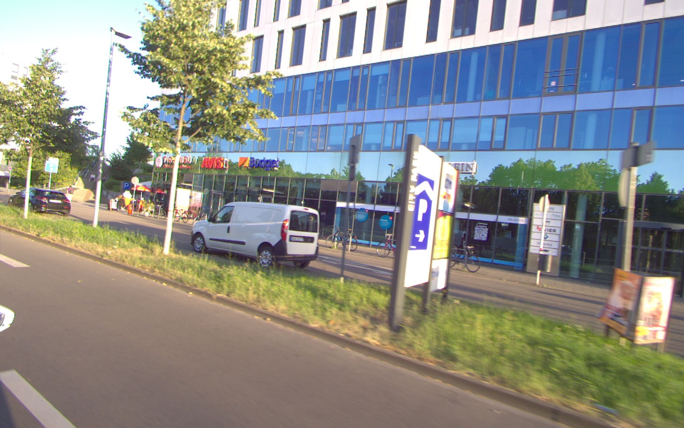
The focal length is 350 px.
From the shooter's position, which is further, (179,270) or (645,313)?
(179,270)

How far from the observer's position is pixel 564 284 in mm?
13955

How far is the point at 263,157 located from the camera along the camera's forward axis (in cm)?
2569

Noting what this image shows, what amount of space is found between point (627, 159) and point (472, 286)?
21.7 ft

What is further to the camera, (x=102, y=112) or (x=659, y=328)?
(x=102, y=112)

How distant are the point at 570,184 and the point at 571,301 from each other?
7.15 metres

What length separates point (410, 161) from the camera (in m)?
5.18

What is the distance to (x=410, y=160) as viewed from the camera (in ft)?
17.0

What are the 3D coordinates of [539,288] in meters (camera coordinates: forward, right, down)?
(12.57, 7.02, 2.21)

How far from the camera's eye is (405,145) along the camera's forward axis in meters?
5.23

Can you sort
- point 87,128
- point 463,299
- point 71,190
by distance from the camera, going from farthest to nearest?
point 71,190 > point 87,128 > point 463,299

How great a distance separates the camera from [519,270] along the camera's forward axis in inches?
651

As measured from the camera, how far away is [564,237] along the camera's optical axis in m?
15.6

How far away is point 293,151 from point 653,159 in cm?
2134

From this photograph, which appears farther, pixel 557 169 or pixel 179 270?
pixel 557 169

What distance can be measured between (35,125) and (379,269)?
599 inches

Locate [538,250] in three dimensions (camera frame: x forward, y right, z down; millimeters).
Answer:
(15645, 8680, 1169)

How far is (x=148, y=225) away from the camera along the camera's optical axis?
21.8 m

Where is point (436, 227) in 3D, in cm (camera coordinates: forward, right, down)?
(655, 174, 7)

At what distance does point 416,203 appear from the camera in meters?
5.67

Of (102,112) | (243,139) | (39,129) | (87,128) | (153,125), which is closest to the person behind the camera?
(243,139)

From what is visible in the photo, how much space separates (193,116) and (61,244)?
496 centimetres

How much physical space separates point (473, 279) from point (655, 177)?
28.4 ft
